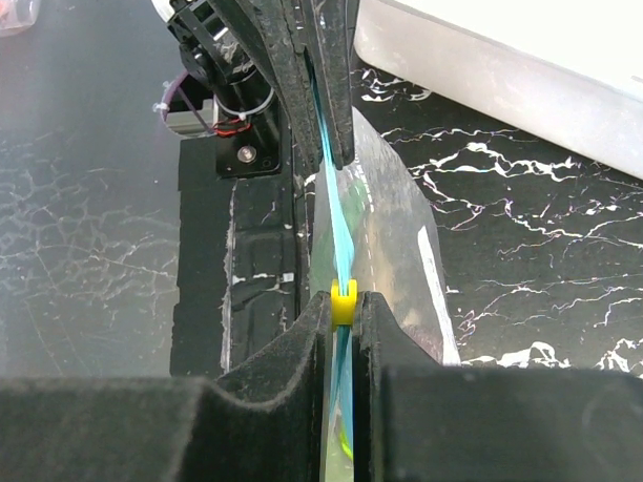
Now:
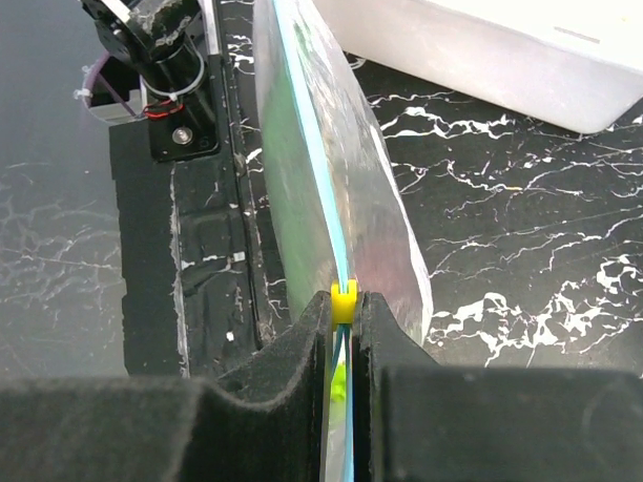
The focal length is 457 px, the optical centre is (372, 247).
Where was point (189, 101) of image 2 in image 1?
[257, 121]
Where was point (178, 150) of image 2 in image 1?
[241, 168]
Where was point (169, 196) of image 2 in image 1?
[228, 212]
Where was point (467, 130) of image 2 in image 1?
[528, 170]
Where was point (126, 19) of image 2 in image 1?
[209, 47]
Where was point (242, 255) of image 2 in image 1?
[291, 276]
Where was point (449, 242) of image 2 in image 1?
[499, 284]
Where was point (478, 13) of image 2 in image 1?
[552, 57]
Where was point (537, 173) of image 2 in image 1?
[599, 221]
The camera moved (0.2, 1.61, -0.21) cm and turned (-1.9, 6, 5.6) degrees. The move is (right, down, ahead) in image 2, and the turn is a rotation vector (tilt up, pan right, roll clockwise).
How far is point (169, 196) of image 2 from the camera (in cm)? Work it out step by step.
Same point in image 1: (228, 212)
Lens distortion: small
Without the rotation = (228, 212) rotated by (1.9, -6, -5.6) degrees = (169, 212)
Parallax in y = 212 − 196 = 16 px
Pixels from centre = 212 − 247 = -35 px
Depth = (focal length × move down − pixels from centre × move ahead) ÷ parallax = (457 × 1.61 − (-35) × (-0.21)) ÷ 16 = (735.77 − 7.35) ÷ 16 = 728.42 ÷ 16 = 45.5 cm
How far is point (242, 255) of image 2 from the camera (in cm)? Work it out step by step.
Same point in image 1: (291, 276)
Lens distortion: small
Without the rotation = (291, 276) rotated by (1.9, -6, -5.6) degrees = (243, 272)
Parallax in y = 272 − 255 = 17 px
Pixels from centre = 272 − 247 = 25 px
Depth = (focal length × move down − pixels from centre × move ahead) ÷ parallax = (457 × 1.61 − 25 × (-0.21)) ÷ 17 = (735.77 − (-5.25)) ÷ 17 = 741.02 ÷ 17 = 43.6 cm
